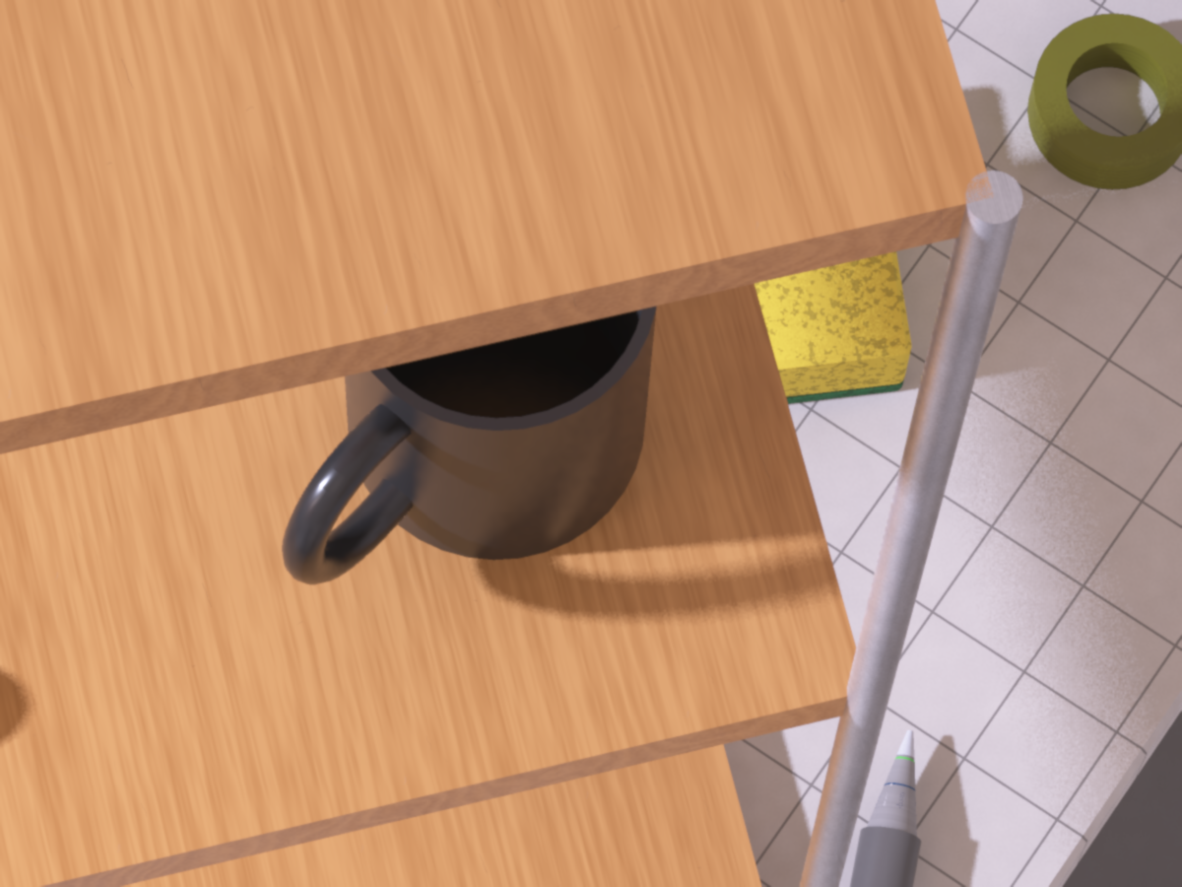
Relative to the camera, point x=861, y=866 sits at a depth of 1.53 meters.
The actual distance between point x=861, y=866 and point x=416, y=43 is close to 0.63 meters.
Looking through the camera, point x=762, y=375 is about 1.25 meters away.
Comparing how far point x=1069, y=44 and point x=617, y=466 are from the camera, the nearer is point x=617, y=466.
